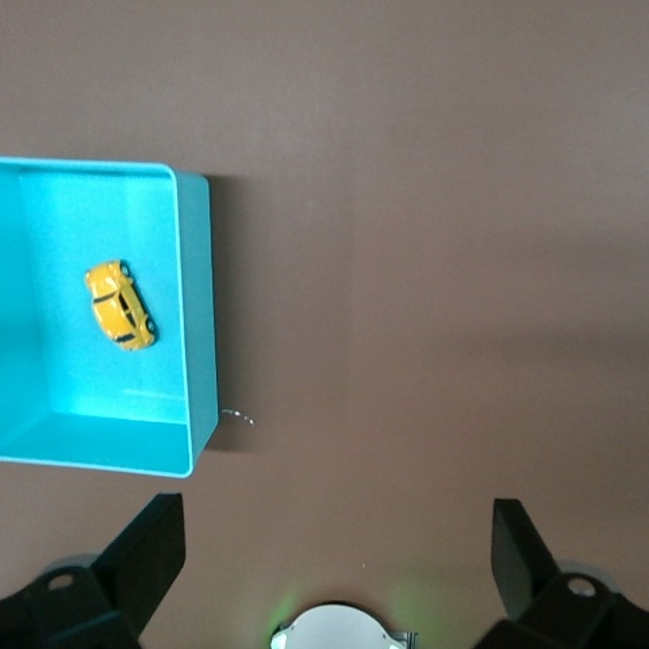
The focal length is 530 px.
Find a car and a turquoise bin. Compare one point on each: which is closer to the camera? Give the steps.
Car: pixel (126, 323), depth ≈ 58.8 cm
Turquoise bin: pixel (62, 398), depth ≈ 66.5 cm
Compare the depths: 58.8 < 66.5
Answer: car
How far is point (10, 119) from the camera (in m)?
0.566
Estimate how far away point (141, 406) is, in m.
0.657
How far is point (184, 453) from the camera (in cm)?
59.6
